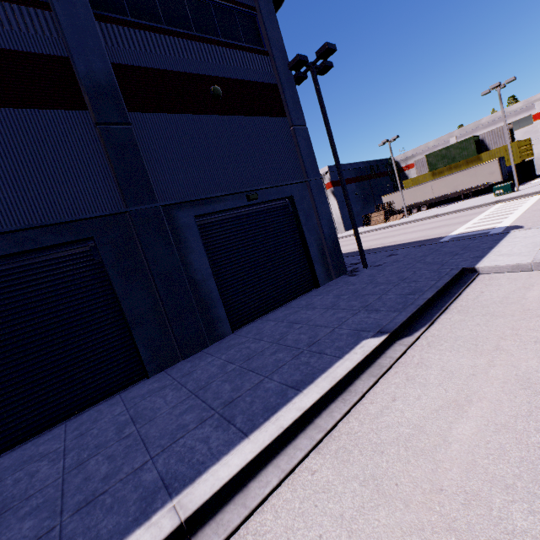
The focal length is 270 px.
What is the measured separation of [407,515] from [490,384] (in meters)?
2.53

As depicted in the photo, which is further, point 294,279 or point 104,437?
point 294,279

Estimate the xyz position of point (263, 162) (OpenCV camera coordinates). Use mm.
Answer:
(-268, -4557, 11438)

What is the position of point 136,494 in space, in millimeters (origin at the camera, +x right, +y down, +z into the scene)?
(-1895, 3186, 3826)

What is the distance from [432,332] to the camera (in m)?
6.19

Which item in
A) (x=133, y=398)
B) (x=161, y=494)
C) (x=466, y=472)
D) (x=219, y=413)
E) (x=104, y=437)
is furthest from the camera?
(x=133, y=398)

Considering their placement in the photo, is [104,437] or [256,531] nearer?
[256,531]

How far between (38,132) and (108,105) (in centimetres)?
199

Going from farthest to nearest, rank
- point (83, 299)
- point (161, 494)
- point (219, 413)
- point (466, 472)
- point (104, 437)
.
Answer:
point (83, 299) → point (104, 437) → point (219, 413) → point (161, 494) → point (466, 472)

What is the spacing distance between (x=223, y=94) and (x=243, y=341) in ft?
30.7

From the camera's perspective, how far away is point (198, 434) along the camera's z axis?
185 inches

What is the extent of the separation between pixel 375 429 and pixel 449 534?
1.47 meters

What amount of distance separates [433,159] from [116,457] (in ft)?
165

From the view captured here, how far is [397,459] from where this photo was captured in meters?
3.44

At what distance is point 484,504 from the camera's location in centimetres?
269

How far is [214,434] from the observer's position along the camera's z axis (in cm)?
460

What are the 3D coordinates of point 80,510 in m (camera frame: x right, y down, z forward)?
(-2.71, 3.44, 3.87)

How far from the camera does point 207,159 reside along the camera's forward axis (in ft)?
32.5

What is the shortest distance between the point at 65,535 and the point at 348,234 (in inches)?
1505

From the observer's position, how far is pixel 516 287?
23.2ft

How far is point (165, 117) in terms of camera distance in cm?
912

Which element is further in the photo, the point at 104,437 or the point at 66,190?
the point at 66,190

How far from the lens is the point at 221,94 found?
33.9ft
